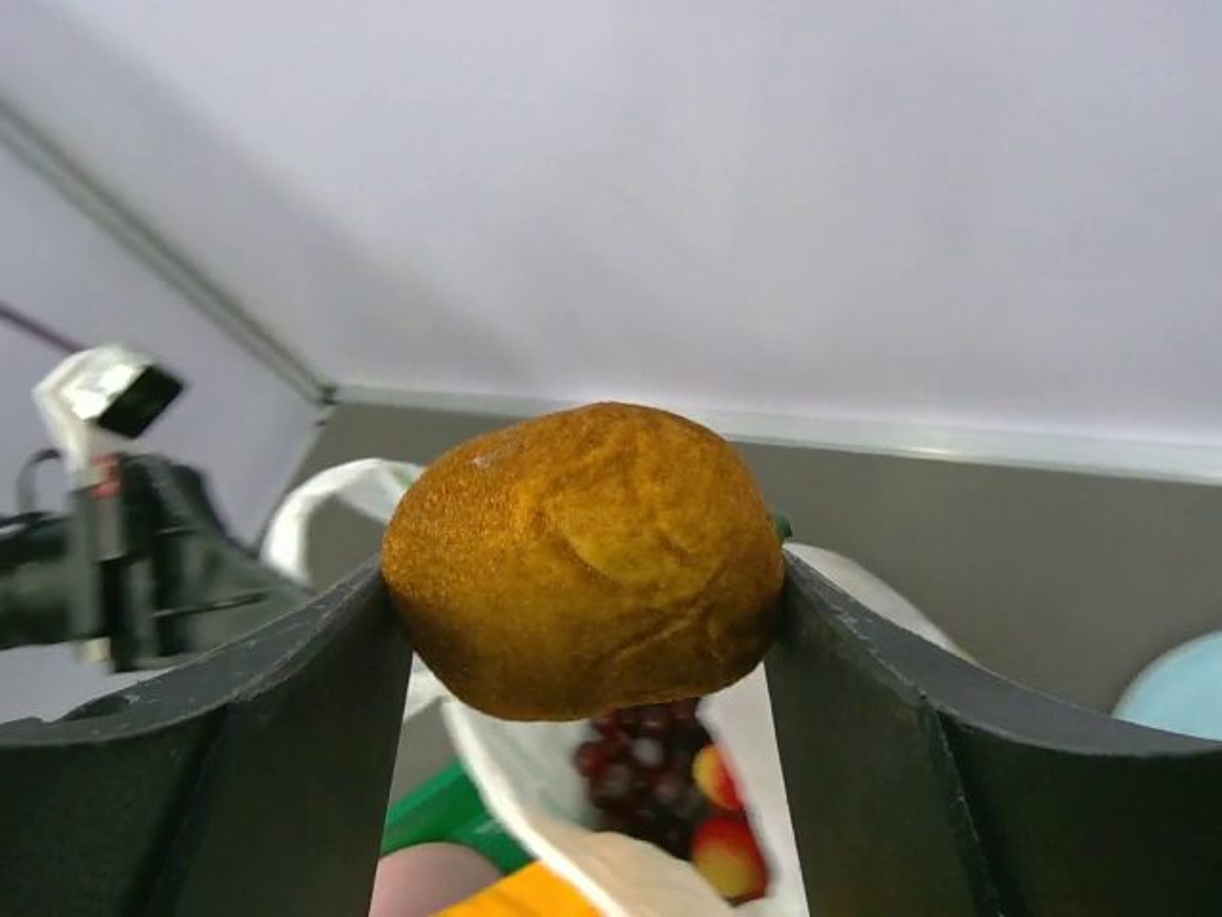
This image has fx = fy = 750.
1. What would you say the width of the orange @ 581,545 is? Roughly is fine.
62 millimeters
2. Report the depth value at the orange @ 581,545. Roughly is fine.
110 millimeters
